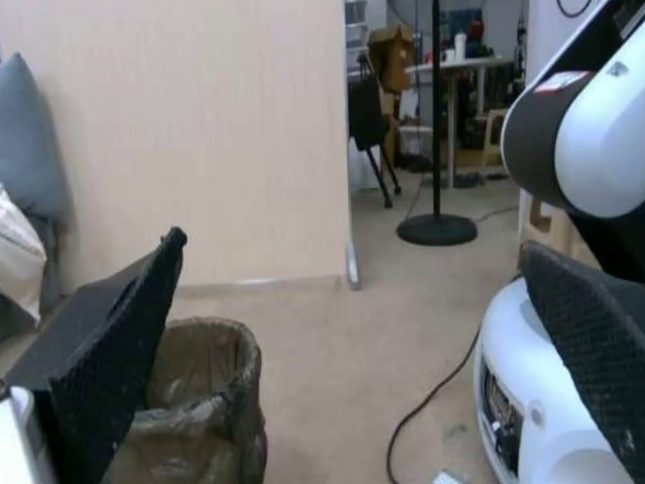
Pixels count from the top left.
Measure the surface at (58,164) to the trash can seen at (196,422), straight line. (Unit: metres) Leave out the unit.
1.383
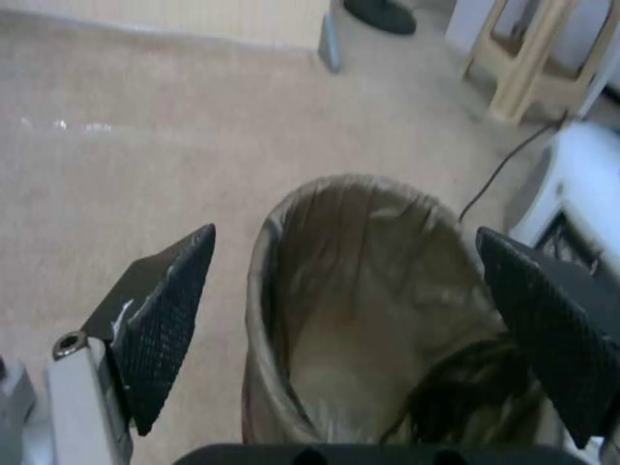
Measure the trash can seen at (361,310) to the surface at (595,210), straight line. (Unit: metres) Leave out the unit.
0.481
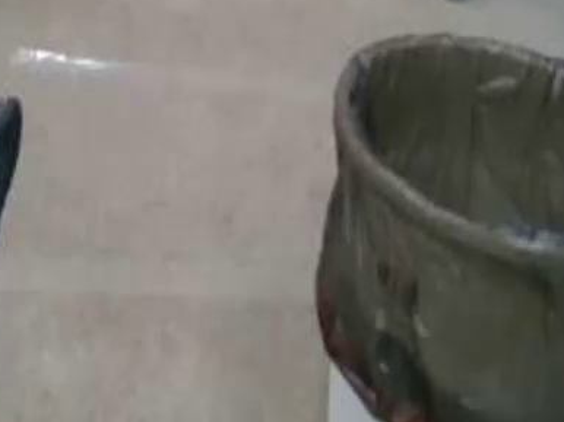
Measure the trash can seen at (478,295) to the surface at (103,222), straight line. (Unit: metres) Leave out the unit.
0.490
